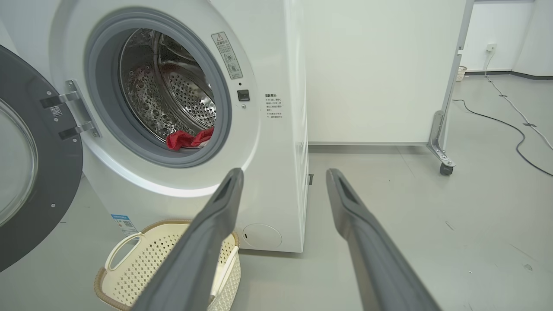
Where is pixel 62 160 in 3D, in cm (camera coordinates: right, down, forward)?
(-45.4, -2.2, 43.6)

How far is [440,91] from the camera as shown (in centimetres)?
83.4

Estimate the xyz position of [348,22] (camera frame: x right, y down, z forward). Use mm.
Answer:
(269, -548, 770)

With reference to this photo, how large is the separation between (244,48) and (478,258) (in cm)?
75.1

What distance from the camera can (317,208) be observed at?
2.530ft

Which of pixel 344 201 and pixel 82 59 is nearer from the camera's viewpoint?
pixel 344 201

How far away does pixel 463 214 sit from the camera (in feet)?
2.181

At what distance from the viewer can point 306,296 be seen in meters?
0.508

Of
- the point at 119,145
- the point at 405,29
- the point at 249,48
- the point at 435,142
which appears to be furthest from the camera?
the point at 435,142

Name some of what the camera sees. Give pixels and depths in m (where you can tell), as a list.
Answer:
- black cable [488, 117]
- white wheeled partition panel [379, 77]: 0.848 m

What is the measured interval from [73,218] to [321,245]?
100.7 cm

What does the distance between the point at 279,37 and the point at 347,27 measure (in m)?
0.610

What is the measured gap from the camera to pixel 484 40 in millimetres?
2244

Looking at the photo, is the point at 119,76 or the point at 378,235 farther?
the point at 119,76

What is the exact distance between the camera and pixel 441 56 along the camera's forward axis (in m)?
0.767

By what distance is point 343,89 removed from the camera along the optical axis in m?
0.897

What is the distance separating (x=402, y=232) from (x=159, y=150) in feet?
2.388

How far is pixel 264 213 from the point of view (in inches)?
20.72
